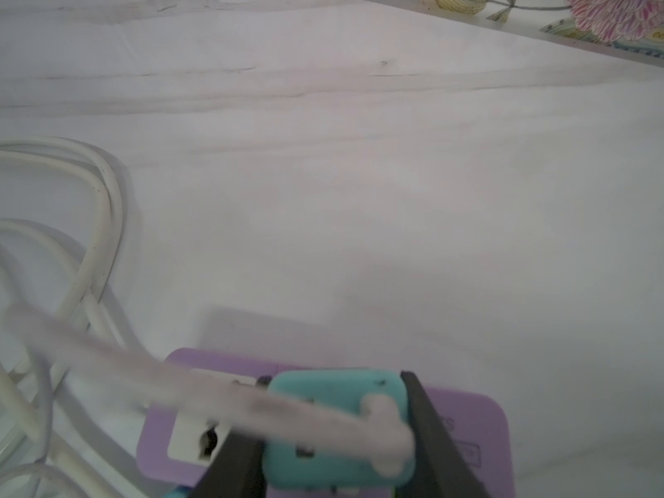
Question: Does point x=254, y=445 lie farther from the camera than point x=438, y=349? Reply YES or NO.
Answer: NO

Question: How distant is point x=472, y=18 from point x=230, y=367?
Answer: 37.3 cm

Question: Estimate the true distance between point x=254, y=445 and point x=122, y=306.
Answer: 14.4 cm

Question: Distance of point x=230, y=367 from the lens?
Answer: 13.1 cm

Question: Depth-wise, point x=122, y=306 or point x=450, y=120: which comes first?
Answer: point x=122, y=306

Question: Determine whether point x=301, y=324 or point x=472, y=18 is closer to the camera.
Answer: point x=301, y=324

